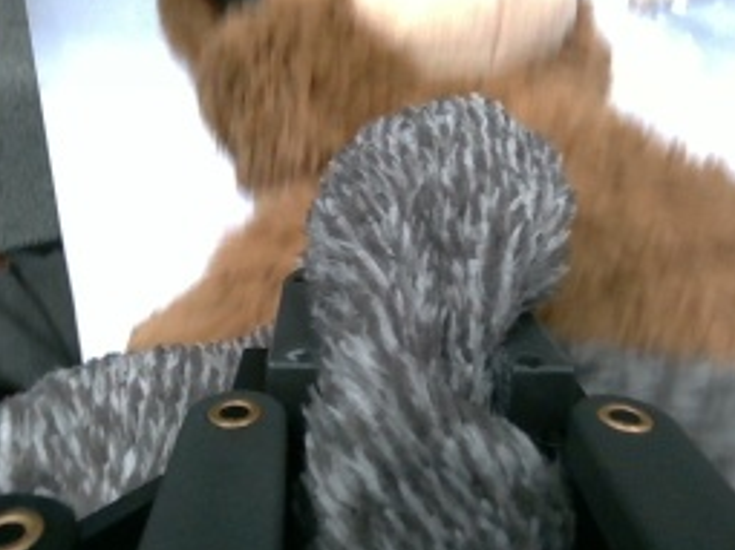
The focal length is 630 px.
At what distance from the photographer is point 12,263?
1.166ft

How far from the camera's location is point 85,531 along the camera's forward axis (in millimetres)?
63

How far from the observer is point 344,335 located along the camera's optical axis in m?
0.080

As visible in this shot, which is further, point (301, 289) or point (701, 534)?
point (301, 289)

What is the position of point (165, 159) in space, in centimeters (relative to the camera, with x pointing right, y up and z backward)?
(-8.8, 5.0, -26.6)

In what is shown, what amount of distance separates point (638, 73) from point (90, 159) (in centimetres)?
25.9

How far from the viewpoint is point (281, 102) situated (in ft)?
0.559

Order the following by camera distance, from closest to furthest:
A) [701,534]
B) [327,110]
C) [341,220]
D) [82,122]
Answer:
[701,534] → [341,220] → [327,110] → [82,122]

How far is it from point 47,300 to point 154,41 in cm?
15.3

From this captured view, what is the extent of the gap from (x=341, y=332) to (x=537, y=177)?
0.120ft

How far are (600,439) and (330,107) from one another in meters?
0.125

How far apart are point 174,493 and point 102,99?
268 mm

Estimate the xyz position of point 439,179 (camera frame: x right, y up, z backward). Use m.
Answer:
(0.010, 0.014, -0.091)

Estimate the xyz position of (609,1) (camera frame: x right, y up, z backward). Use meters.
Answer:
(0.128, 0.146, -0.337)

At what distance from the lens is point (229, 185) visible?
260 millimetres

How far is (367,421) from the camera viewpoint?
7.1 centimetres

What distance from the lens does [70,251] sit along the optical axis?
0.239 m

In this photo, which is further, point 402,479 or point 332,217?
point 332,217

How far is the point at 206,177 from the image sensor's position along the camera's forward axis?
26.2 cm

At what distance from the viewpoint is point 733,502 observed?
2.33 inches

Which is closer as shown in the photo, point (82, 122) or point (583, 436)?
point (583, 436)

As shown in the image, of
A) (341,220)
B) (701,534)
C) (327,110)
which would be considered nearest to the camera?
(701,534)
